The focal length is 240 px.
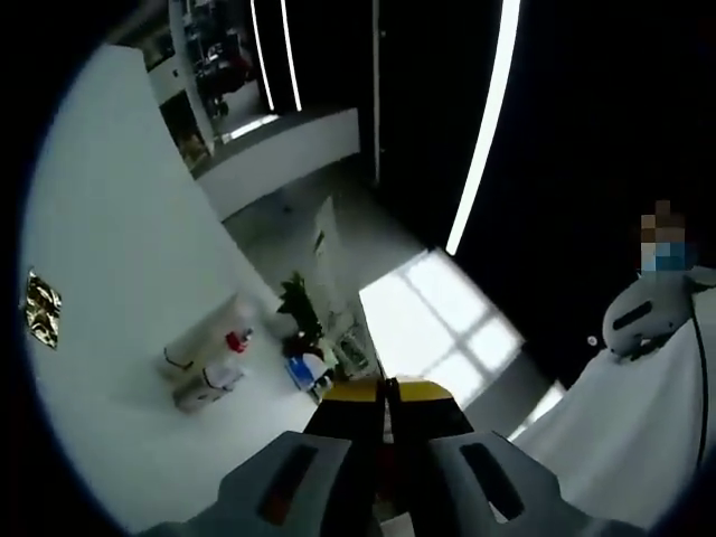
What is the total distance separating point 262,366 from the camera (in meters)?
0.609

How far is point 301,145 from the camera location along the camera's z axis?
2.424 meters

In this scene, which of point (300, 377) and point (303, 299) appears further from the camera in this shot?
point (303, 299)

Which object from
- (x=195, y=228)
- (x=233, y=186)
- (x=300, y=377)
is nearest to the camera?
(x=195, y=228)

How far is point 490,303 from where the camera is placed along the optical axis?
2.588m

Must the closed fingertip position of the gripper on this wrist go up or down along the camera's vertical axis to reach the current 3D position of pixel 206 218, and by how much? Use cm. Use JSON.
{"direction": "up", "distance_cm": 29.5}

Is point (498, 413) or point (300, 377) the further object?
point (498, 413)

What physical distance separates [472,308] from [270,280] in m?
2.399

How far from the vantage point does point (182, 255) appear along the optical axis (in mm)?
439

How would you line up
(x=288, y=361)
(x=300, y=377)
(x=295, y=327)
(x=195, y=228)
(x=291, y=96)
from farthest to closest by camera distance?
(x=291, y=96) → (x=295, y=327) → (x=288, y=361) → (x=300, y=377) → (x=195, y=228)

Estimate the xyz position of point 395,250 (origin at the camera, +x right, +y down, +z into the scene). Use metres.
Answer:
(0.166, -0.319, 2.888)

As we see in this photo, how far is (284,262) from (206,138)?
5.886ft

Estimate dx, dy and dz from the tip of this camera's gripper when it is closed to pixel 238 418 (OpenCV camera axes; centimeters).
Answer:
(-26.0, 21.1, 19.2)

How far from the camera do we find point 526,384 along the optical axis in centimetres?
210.2

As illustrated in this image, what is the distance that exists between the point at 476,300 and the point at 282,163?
2830 mm

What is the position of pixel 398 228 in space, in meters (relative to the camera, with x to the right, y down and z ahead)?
(0.221, -0.619, 3.055)

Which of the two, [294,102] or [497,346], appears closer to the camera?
[497,346]

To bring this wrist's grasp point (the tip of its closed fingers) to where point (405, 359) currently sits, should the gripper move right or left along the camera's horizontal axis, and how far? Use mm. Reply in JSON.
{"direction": "right", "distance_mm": 240}

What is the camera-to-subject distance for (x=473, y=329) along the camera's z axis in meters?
2.433

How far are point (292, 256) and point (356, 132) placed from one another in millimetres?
1833

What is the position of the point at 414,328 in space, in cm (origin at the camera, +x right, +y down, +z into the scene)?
(34.2, 54.8, 243.5)

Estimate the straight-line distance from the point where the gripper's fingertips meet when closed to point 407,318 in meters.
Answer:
2.410

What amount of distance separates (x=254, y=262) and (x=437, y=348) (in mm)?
2425

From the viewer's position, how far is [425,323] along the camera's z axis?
245.8 centimetres

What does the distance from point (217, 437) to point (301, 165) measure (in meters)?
3.013

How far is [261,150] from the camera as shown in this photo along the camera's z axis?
7.025 ft

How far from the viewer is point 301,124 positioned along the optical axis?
7.290 ft
